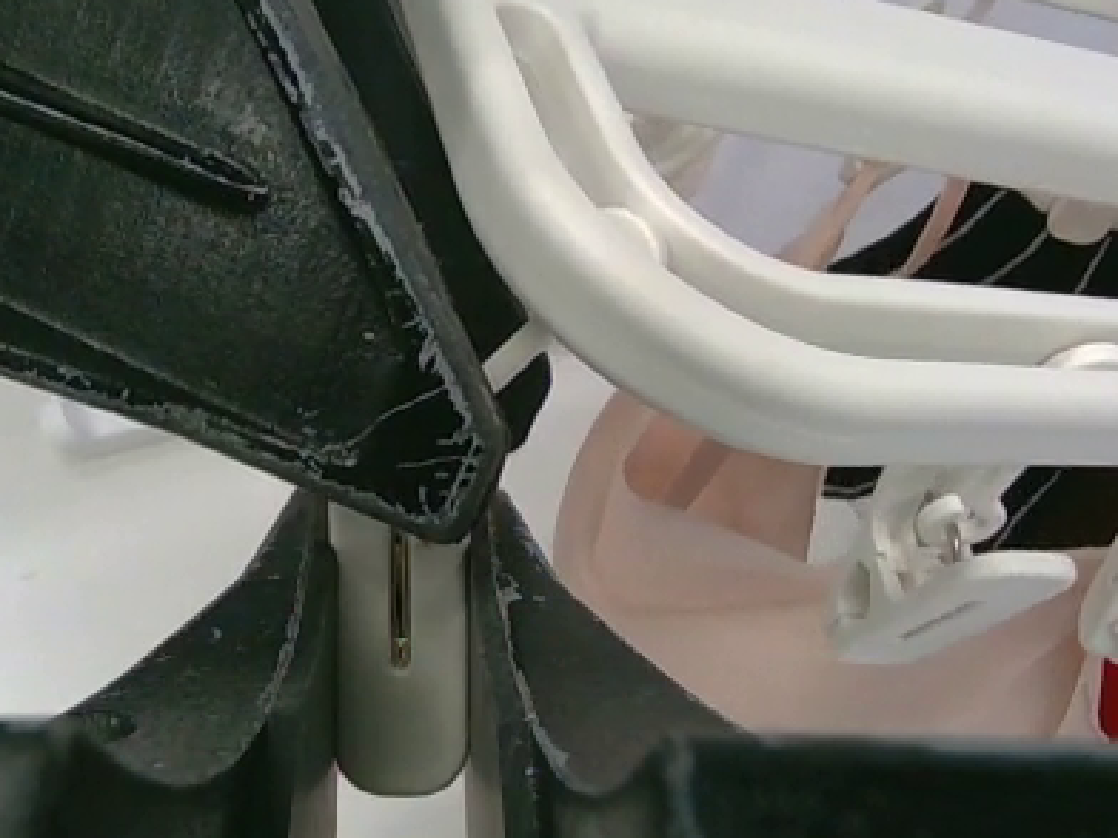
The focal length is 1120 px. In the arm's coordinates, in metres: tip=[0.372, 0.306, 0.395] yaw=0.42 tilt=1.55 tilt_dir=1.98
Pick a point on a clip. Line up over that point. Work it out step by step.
Clip: pixel (397, 714)
Going straight down, the gripper lands at: (411, 517)
Error right in the picture ≈ -0.004 m
Error up in the picture ≈ -0.033 m
Picture right, in the arm's axes = (cos(yaw), sin(yaw)) = (cos(0.42), sin(0.42)) = (0.913, 0.408)
Picture up, in the arm's axes = (-sin(yaw), cos(yaw)) = (-0.408, 0.913)
Move = error right × picture right + error up × picture up = -0.004 × (0.913, 0.408) + (-0.033) × (-0.408, 0.913) = (0.010, -0.032) m
New position = tip + move = (0.372, 0.306) + (0.010, -0.032) = (0.382, 0.274) m
Length of the move = √(0.010² + (-0.032)²) = 0.034 m
Lined up before the move (within 0.02 m)? 0.034 ≥ 0.02, so no
